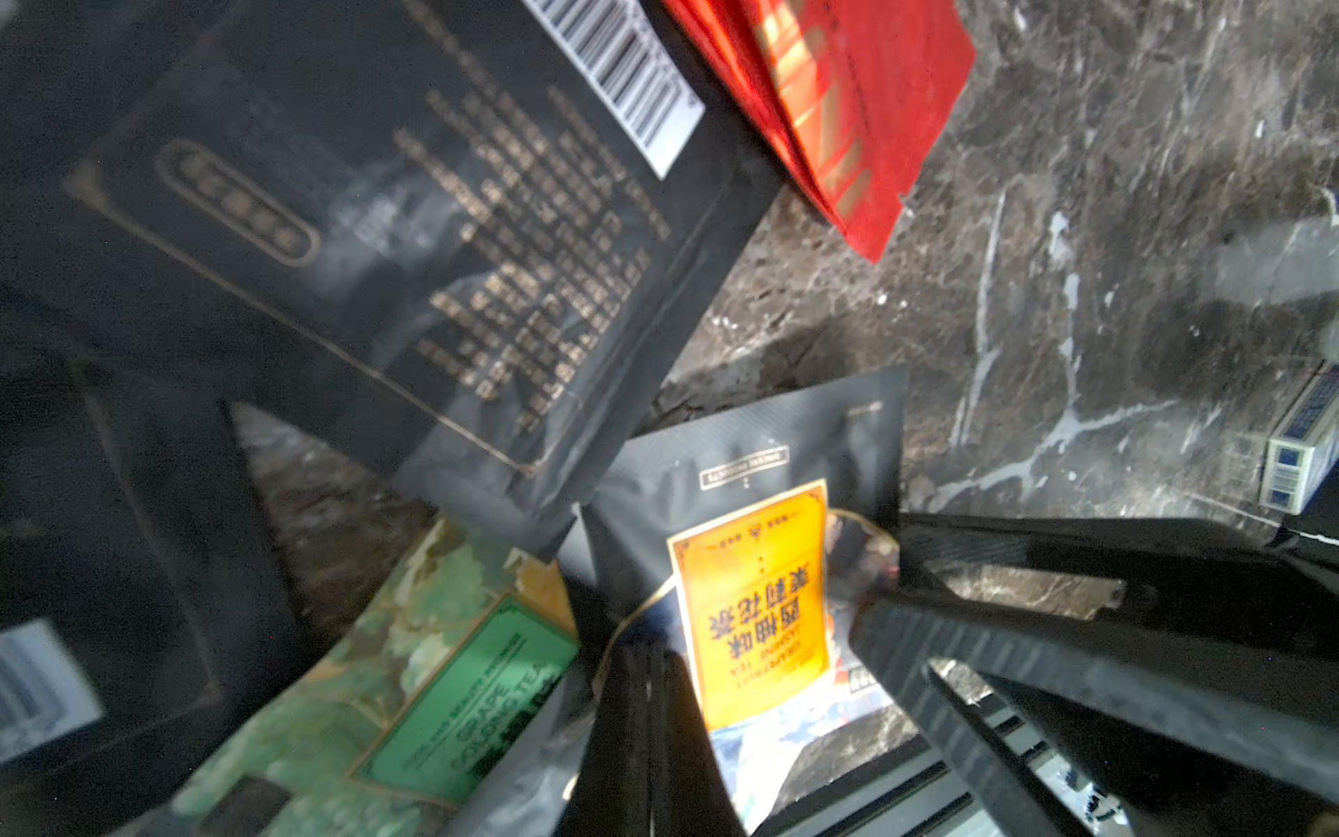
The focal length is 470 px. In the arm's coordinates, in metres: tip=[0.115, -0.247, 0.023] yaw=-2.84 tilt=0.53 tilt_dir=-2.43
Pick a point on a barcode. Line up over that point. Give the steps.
Barcode: pixel (602, 33)
Spot straight below the gripper: (649, 659)
Error right in the image ≈ -0.007 m
Error up in the image ≈ 0.105 m
Image right, in the arm's axes = (cos(yaw), sin(yaw)) = (cos(-2.84), sin(-2.84)) = (-0.955, -0.297)
Image up, in the arm's axes = (-sin(yaw), cos(yaw)) = (0.297, -0.955)
Move = error right · image right + error up · image up = -0.007 · (-0.955, -0.297) + 0.105 · (0.297, -0.955) = (0.038, -0.098) m
Goal = tip + move = (0.115, -0.247) + (0.038, -0.098) = (0.153, -0.345) m
Distance to move = √(0.038² + (-0.098)²) = 0.105 m
Lined up to begin with (within 0.02 m)? 0.105 ≥ 0.02, so no
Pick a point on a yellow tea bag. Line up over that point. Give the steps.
Yellow tea bag: pixel (764, 588)
Spot straight below the gripper: (649, 659)
Error right in the image ≈ 0.022 m
Error up in the image ≈ 0.014 m
Image right, in the arm's axes = (cos(yaw), sin(yaw)) = (cos(-2.84), sin(-2.84)) = (-0.955, -0.297)
Image up, in the arm's axes = (-sin(yaw), cos(yaw)) = (0.297, -0.955)
Move = error right · image right + error up · image up = 0.022 · (-0.955, -0.297) + 0.014 · (0.297, -0.955) = (-0.017, -0.020) m
Goal = tip + move = (0.115, -0.247) + (-0.017, -0.020) = (0.098, -0.267) m
Distance to move = √((-0.017)² + (-0.020)²) = 0.026 m
Lined up to begin with (within 0.02 m)? 0.026 ≥ 0.02, so no
